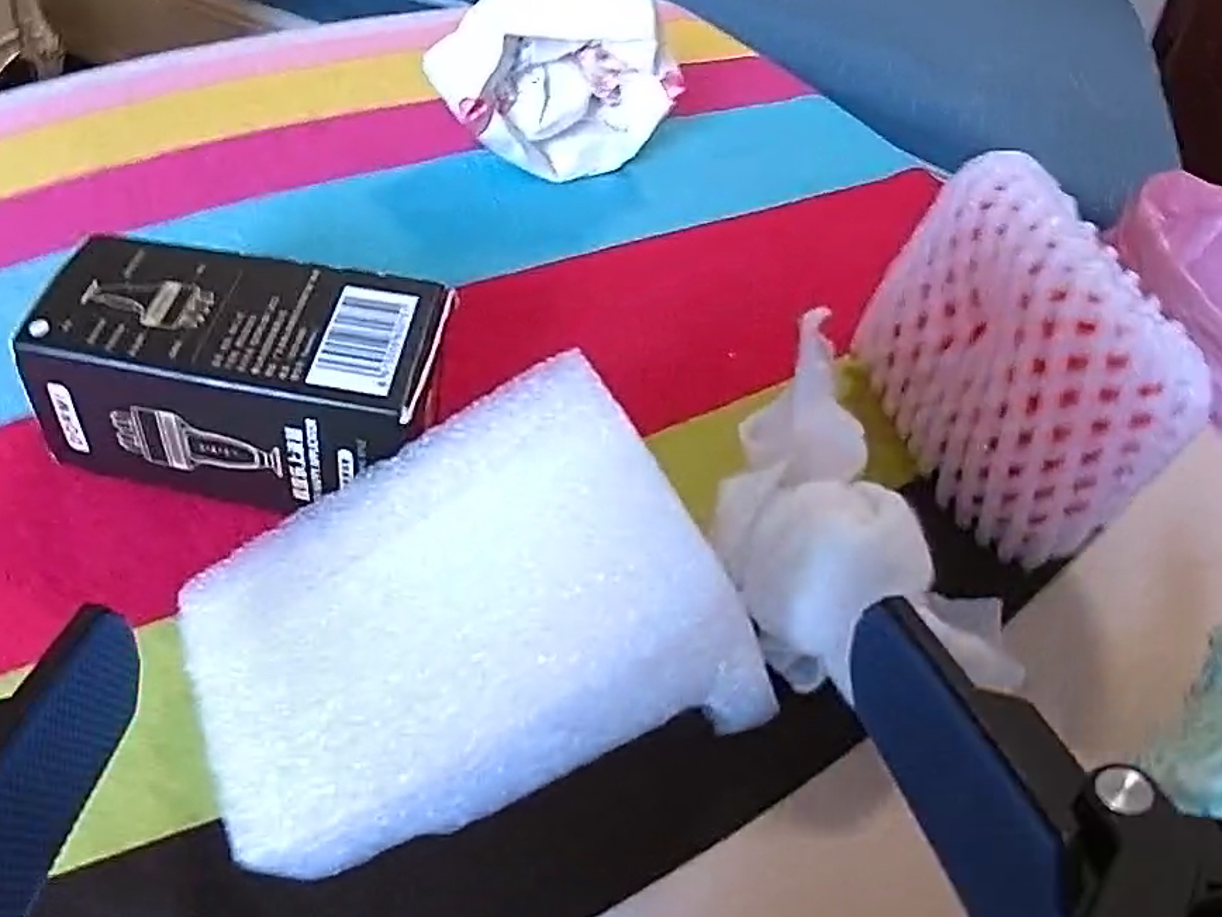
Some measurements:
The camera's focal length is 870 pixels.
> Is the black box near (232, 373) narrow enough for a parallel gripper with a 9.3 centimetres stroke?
yep
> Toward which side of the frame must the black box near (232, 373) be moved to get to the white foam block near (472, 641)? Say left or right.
right
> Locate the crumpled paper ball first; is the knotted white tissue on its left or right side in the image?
right
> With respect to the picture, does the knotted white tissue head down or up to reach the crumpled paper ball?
up
